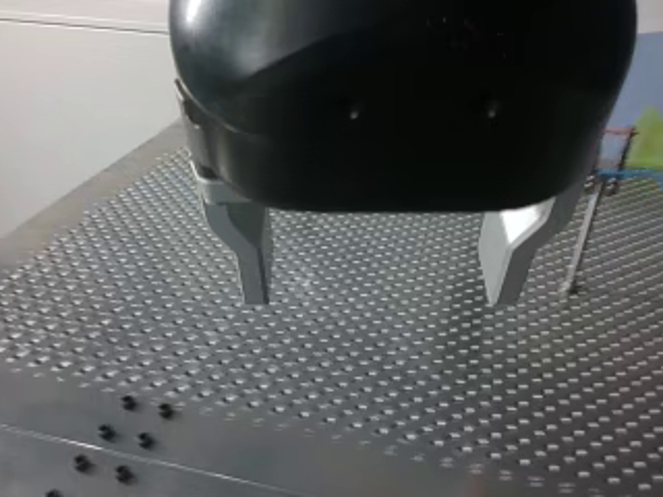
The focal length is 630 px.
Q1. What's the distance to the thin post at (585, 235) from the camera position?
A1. About 0.604 m.

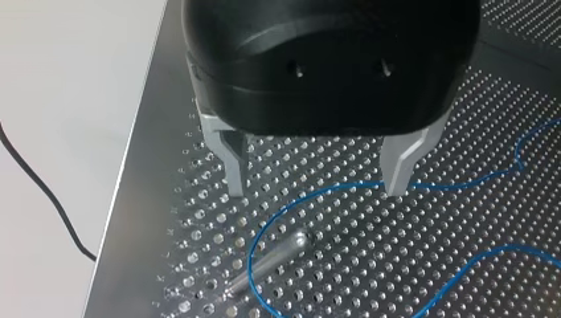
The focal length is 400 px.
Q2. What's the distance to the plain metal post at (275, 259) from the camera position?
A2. About 0.242 m.

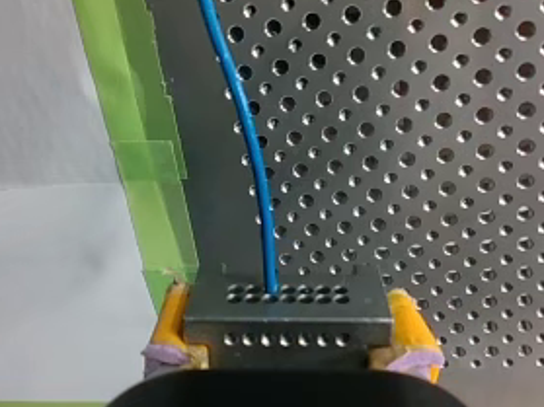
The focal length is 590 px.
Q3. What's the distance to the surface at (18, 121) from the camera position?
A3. About 0.362 m.

